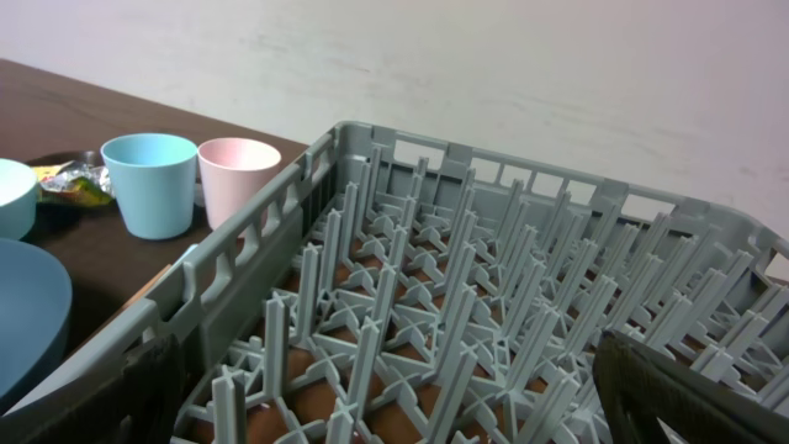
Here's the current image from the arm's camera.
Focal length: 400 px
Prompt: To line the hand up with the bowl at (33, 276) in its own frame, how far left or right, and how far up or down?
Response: left 24.0 centimetres, down 7.4 centimetres

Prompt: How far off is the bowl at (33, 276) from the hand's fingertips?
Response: ~29.3 centimetres

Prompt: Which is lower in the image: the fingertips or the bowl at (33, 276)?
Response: the fingertips

